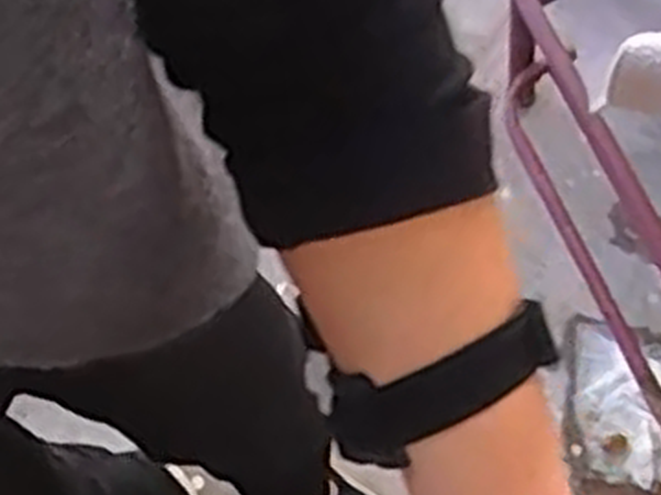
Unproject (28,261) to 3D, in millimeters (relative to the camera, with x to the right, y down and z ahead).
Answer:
(-81, 4, 310)

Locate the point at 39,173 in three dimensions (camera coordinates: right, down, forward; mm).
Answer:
(-71, -18, 285)

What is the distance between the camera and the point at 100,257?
33.9cm

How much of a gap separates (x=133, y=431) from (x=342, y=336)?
460mm

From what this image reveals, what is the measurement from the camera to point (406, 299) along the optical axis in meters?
0.35

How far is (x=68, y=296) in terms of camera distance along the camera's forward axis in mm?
341

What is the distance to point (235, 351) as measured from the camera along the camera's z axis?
31.90 inches

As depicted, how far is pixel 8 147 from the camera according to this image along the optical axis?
0.27m

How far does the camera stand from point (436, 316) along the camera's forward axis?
13.66 inches

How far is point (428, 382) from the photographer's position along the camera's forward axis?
373 millimetres

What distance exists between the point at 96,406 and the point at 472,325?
18.91 inches

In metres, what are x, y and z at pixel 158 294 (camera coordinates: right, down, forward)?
(-0.060, 0.016, 0.401)

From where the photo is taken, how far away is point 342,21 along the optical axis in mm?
340

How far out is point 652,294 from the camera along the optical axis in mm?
1240
